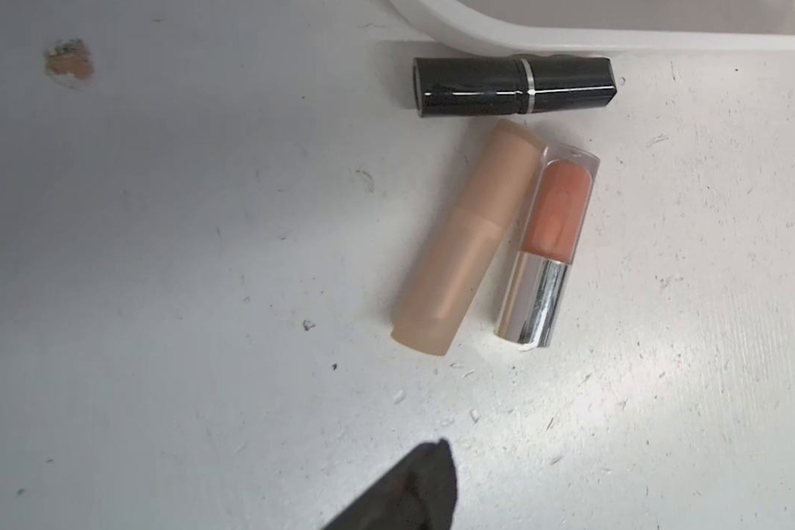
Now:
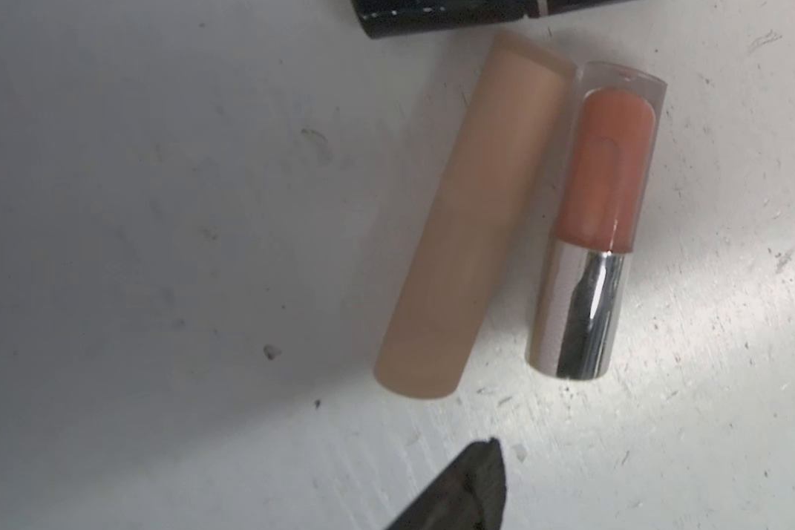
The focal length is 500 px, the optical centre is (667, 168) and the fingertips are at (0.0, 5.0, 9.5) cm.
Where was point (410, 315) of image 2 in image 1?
[423, 296]
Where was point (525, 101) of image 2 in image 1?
[514, 162]
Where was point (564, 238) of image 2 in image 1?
[530, 251]
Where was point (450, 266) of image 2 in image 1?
[455, 263]
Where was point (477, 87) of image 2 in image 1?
[482, 153]
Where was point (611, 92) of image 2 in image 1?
[565, 162]
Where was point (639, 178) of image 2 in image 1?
[580, 216]
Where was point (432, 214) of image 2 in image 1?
[445, 230]
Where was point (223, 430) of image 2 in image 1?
[261, 383]
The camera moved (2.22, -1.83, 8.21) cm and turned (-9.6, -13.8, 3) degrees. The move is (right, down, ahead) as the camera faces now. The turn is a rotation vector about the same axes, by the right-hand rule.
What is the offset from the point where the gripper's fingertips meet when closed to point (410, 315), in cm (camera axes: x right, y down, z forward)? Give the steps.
Same point in image 1: (423, 296)
Lens distortion: small
Without the rotation = (423, 296) rotated by (9.6, 13.8, -3) degrees = (568, 211)
Parallax in x = 568 - 410 = 158 px
Pixels from centre = 568 - 667 = -99 px
Depth = (focal length × move right - pixels from centre × move ahead) / parallax = (500 × 2.22 - (-99) × 8.21) / 158 = (1110 - (-812.79)) / 158 = 1922.79 / 158 = 12.2 cm
Right of the camera ≈ -6.3 cm
Down from the camera ≈ 3.4 cm
From the fingertips = (right, down, depth) - fingertips = (-6.3, 3.4, 12.2) - (0.0, 5.0, 9.5) = (-6.3, -1.6, 2.7) cm
If I closed now, would that point be between the fingertips? no
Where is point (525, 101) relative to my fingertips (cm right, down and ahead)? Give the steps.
Same point in image 1: (514, 162)
Lens distortion: small
Without the rotation = (514, 162) rotated by (9.6, 13.8, -3) degrees = (636, 84)
Parallax in x = 636 - 525 = 111 px
Pixels from centre = 636 - 667 = -31 px
Depth = (focal length × move right - pixels from centre × move ahead) / parallax = (500 × 2.22 - (-31) × 8.21) / 111 = (1110 - (-254.51)) / 111 = 1364.51 / 111 = 12.3 cm
Right of the camera = (x - centre x) × depth / focal length = (525 - 667) × 12.3 / 500 = -3.5 cm
Down from the camera = (y - centre y) × depth / focal length = (101 - 168) × 12.3 / 500 = -1.6 cm
From the fingertips = (right, down, depth) - fingertips = (-3.5, -1.6, 12.3) - (0.0, 5.0, 9.5) = (-3.5, -6.6, 2.8) cm
If I closed now, would that point be between the fingertips? no
